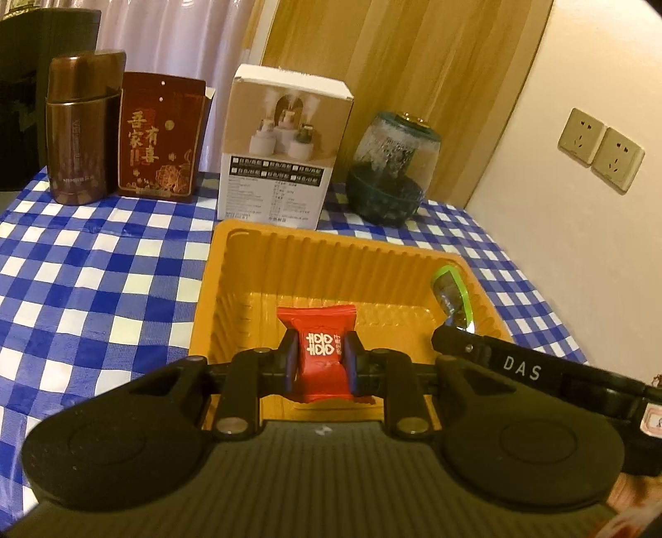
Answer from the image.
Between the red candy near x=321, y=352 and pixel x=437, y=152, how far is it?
38.3 cm.
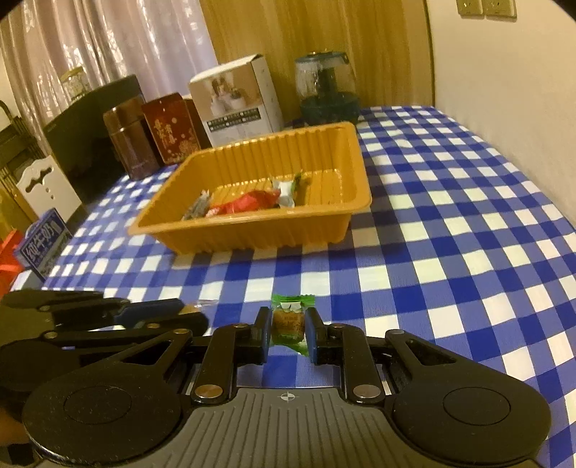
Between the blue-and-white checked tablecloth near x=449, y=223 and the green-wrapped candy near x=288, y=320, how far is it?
23.6 cm.
